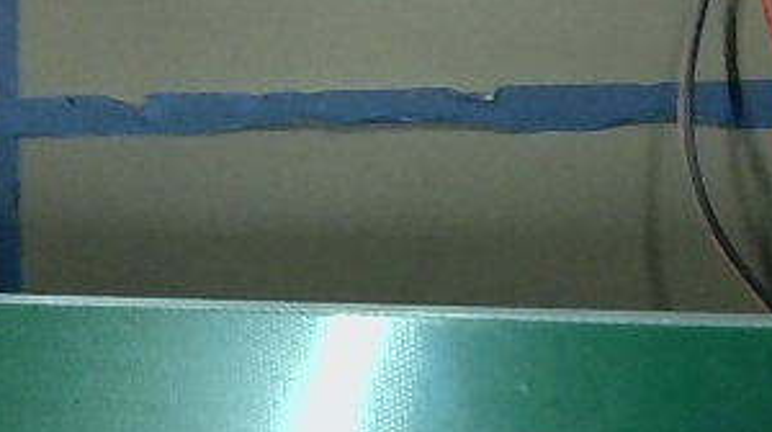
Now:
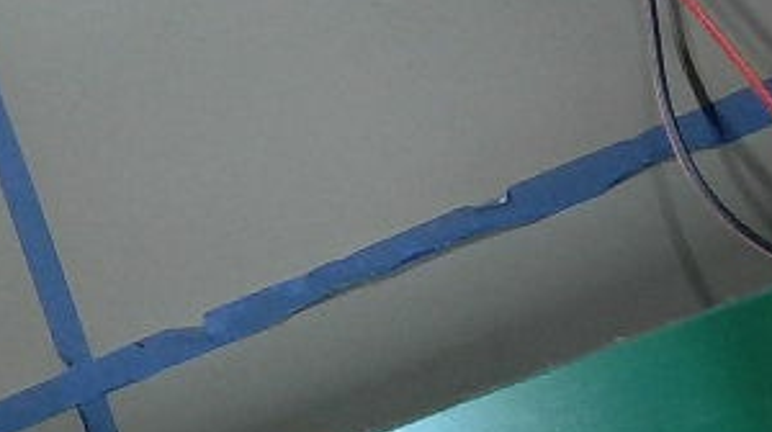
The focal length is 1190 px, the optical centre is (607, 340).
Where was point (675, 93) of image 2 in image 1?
[704, 56]
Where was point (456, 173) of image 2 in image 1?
[451, 50]
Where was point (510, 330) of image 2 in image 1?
[447, 234]
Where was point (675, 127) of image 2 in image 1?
[690, 91]
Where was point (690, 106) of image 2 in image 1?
[716, 76]
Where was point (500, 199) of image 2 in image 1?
[486, 95]
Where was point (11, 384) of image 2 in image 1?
out of view
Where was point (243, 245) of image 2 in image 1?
[209, 39]
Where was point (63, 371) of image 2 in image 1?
out of view
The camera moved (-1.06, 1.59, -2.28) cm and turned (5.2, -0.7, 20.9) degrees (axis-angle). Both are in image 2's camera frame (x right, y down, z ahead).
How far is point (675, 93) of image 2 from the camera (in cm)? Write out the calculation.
In image 1: (704, 56)
Lens distortion: small
Without the rotation = (704, 56) rotated by (-5.2, 0.7, -20.9) degrees = (630, 148)
Disparity in y = 148 − 93 = 55 px
Pixels from centre = 148 − 340 = -192 px
Depth = (focal length × move down − pixels from centre × move ahead) ÷ disparity = (1190 × 1.59 − (-192) × (-2.28)) ÷ 55 = (1892.1 − 437.76) ÷ 55 = 1454.34 ÷ 55 = 26.4 cm
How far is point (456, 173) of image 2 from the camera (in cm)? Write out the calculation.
In image 1: (451, 50)
Lens distortion: small
Without the rotation = (451, 50) rotated by (-5.2, 0.7, -20.9) degrees = (395, 231)
Disparity in x = 395 − 456 = -61 px
Pixels from centre = 395 − 607 = -212 px
Depth = (focal length × move right − pixels from centre × move ahead) ÷ disparity = (1190 × (-1.06) − (-212) × (-2.28)) ÷ (-61) = (-1261.4 − 483.36) ÷ (-61) = -1744.76 ÷ (-61) = 28.6 cm
